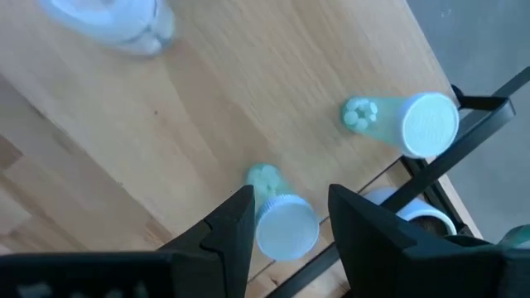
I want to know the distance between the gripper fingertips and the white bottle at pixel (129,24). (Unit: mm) Around 86 millimeters
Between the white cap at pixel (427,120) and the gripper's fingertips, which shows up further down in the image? The gripper's fingertips
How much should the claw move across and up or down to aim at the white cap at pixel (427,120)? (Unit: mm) Right 53 millimeters, up 29 millimeters
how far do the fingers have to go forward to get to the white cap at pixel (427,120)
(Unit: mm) Around 8 millimeters
